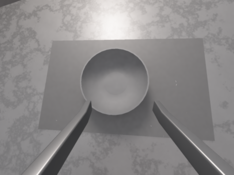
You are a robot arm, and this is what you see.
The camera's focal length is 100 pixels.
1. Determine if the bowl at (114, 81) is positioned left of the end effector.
Yes.
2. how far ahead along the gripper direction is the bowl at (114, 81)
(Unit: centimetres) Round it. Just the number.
14
